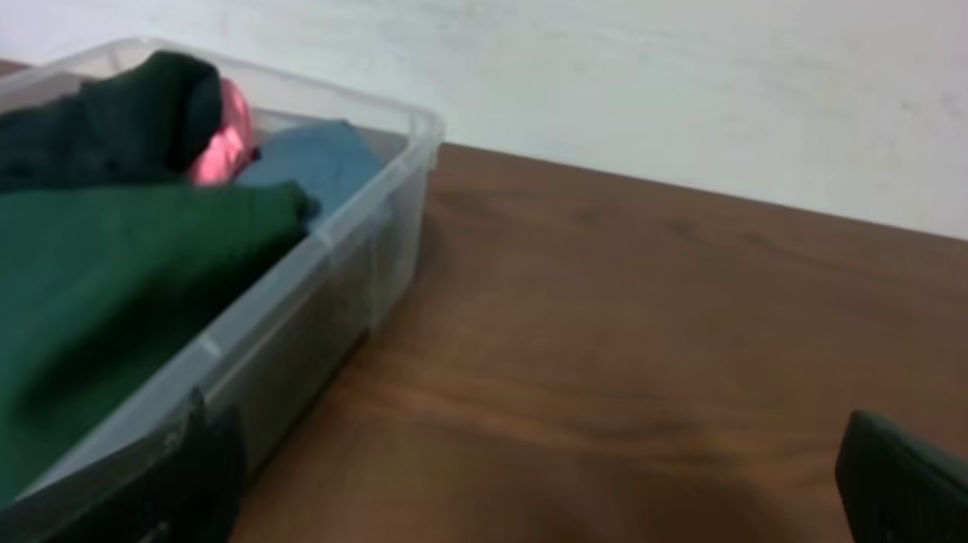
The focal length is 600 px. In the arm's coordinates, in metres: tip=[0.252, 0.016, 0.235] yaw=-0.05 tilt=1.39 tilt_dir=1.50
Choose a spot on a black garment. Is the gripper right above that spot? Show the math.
Black garment: at (122, 133)
Going straight down, the gripper lands: below the picture
Error right in the picture ≈ -0.239 m
Error up in the picture ≈ 0.257 m
Picture right, in the arm's axes = (cos(yaw), sin(yaw)) = (cos(-0.05), sin(-0.05)) = (0.999, -0.050)
Picture up, in the arm's axes = (-sin(yaw), cos(yaw)) = (0.050, 0.999)
Move = error right × picture right + error up × picture up = -0.239 × (0.999, -0.050) + 0.257 × (0.050, 0.999) = (-0.226, 0.269) m
New position = tip + move = (0.252, 0.016) + (-0.226, 0.269) = (0.026, 0.285) m
Length of the move = √((-0.226)² + 0.269²) = 0.351 m
Lined up (within 0.02 m)? 0.351 ≥ 0.02, so no
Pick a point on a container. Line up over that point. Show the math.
Container: at (270, 349)
Going straight down, the gripper lands: below the picture
Error right in the picture ≈ -0.125 m
Error up in the picture ≈ 0.152 m
Picture right, in the arm's axes = (cos(yaw), sin(yaw)) = (cos(-0.05), sin(-0.05)) = (0.999, -0.050)
Picture up, in the arm's axes = (-sin(yaw), cos(yaw)) = (0.050, 0.999)
Move = error right × picture right + error up × picture up = -0.125 × (0.999, -0.050) + 0.152 × (0.050, 0.999) = (-0.117, 0.158) m
New position = tip + move = (0.252, 0.016) + (-0.117, 0.158) = (0.135, 0.174) m
Length of the move = √((-0.117)² + 0.158²) = 0.197 m
Lined up before the move (within 0.02 m)? 0.197 ≥ 0.02, so no
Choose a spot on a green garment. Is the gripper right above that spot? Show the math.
Green garment: at (100, 268)
Going straight down, the gripper lands: below the picture
Error right in the picture ≈ -0.183 m
Error up in the picture ≈ 0.142 m
Picture right, in the arm's axes = (cos(yaw), sin(yaw)) = (cos(-0.05), sin(-0.05)) = (0.999, -0.050)
Picture up, in the arm's axes = (-sin(yaw), cos(yaw)) = (0.050, 0.999)
Move = error right × picture right + error up × picture up = -0.183 × (0.999, -0.050) + 0.142 × (0.050, 0.999) = (-0.176, 0.151) m
New position = tip + move = (0.252, 0.016) + (-0.176, 0.151) = (0.076, 0.167) m
Length of the move = √((-0.176)² + 0.151²) = 0.232 m
Lined up (within 0.02 m)? 0.232 ≥ 0.02, so no
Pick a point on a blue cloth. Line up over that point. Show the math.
Blue cloth: at (318, 156)
Going straight down, the gripper lands: below the picture
Error right in the picture ≈ -0.141 m
Error up in the picture ≈ 0.297 m
Picture right, in the arm's axes = (cos(yaw), sin(yaw)) = (cos(-0.05), sin(-0.05)) = (0.999, -0.050)
Picture up, in the arm's axes = (-sin(yaw), cos(yaw)) = (0.050, 0.999)
Move = error right × picture right + error up × picture up = -0.141 × (0.999, -0.050) + 0.297 × (0.050, 0.999) = (-0.126, 0.304) m
New position = tip + move = (0.252, 0.016) + (-0.126, 0.304) = (0.126, 0.320) m
Length of the move = √((-0.126)² + 0.304²) = 0.329 m
Lined up before the move (within 0.02 m)? 0.329 ≥ 0.02, so no
